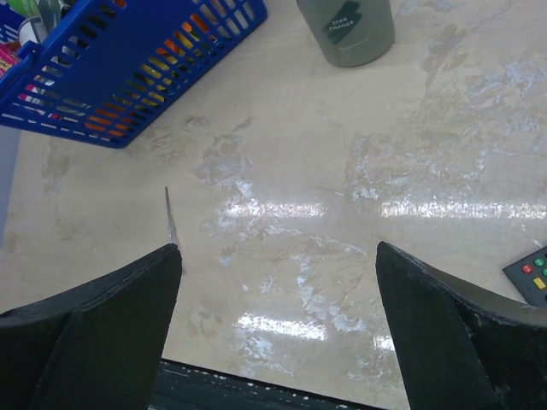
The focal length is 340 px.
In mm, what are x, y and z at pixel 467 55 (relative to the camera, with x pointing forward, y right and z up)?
(358, 201, 167)

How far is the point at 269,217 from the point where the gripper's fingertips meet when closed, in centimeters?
28.0

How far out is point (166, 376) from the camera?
0.454 meters

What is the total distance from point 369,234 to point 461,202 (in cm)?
9.8

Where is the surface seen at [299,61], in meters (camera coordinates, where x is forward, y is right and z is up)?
(0.445, 0.026, 0.197)

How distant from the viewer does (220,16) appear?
0.433 metres

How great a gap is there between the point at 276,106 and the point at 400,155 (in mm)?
177

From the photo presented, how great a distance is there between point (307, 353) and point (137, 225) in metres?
0.324

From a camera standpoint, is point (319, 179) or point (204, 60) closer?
point (319, 179)

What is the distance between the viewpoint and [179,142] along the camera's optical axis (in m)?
0.514

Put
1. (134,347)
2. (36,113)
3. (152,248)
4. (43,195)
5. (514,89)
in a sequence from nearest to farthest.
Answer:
1. (134,347)
2. (514,89)
3. (36,113)
4. (152,248)
5. (43,195)

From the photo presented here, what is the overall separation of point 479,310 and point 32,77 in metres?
0.470

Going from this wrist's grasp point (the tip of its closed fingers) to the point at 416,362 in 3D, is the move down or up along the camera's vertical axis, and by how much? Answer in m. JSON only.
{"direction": "down", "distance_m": 0.030}

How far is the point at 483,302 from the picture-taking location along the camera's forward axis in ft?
0.266

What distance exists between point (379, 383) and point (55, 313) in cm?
35.0

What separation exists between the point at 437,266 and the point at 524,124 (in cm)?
16.3

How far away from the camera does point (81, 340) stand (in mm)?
75

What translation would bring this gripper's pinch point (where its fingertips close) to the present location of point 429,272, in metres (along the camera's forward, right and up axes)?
(-0.043, 0.049, -0.002)

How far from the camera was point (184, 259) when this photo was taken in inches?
18.73

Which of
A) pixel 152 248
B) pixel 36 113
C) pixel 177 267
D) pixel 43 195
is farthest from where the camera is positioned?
pixel 43 195

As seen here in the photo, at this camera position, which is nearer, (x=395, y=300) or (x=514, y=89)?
(x=395, y=300)

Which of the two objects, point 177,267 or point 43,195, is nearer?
point 177,267

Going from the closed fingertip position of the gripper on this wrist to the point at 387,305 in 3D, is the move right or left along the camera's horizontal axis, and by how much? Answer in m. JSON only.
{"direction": "right", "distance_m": 0.044}

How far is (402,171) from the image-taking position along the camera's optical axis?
368 mm

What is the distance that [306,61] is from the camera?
441 millimetres

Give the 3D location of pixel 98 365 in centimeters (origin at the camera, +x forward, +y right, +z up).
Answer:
(8.2, -4.5, -3.8)

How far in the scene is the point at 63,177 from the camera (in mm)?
625
